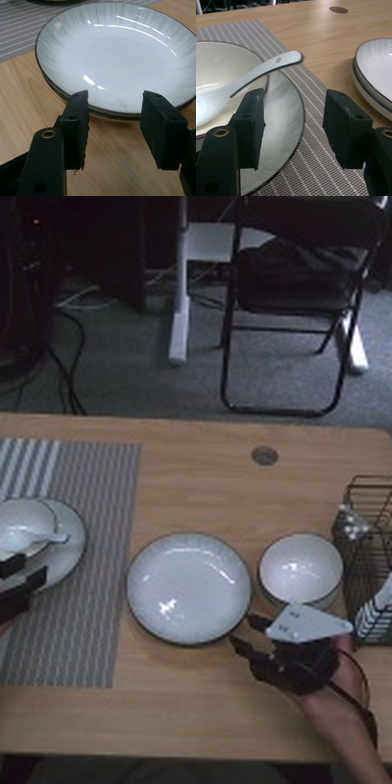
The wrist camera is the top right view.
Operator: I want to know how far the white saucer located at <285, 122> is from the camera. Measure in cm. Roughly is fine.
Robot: About 19 centimetres.
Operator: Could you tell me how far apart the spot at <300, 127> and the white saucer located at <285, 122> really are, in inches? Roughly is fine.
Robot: About 1 inch.
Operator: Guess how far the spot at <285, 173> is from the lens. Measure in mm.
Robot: About 164 millimetres.
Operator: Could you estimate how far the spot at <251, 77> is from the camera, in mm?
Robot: About 152 millimetres.
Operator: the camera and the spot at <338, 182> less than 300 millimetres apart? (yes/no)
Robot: Yes.
